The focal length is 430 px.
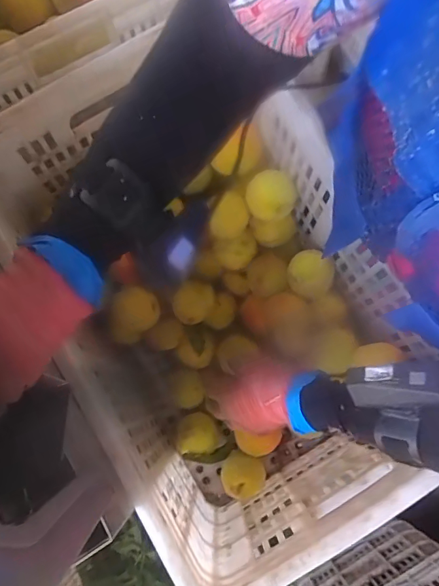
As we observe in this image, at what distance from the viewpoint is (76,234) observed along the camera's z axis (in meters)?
0.27

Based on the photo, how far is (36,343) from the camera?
0.25 metres

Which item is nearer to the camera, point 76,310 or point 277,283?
point 76,310

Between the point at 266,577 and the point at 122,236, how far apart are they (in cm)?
30.1

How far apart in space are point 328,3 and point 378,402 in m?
0.27

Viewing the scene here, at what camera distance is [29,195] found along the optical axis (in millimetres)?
544

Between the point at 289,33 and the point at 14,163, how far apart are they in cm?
35.4

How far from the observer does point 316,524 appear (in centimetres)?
37.6

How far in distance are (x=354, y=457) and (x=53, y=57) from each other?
584mm

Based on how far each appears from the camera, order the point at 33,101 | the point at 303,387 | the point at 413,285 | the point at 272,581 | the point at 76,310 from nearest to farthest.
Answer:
1. the point at 76,310
2. the point at 413,285
3. the point at 272,581
4. the point at 303,387
5. the point at 33,101

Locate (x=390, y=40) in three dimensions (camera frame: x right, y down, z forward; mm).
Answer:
(88, -130, 233)

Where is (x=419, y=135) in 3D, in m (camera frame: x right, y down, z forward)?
(0.097, -0.076, 0.217)

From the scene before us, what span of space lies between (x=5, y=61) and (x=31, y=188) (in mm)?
138

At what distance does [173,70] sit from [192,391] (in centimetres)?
42.0

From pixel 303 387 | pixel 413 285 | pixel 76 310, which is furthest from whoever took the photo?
pixel 303 387

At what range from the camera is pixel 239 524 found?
1.605ft

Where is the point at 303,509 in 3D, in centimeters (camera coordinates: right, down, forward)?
(8.6, 22.1, 42.5)

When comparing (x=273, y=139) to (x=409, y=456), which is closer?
(x=409, y=456)

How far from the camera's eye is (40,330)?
0.824ft

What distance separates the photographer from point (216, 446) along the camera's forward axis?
58.8cm

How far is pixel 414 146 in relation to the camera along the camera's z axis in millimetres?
220

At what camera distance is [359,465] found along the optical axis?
46.4 cm

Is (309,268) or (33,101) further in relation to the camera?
(309,268)
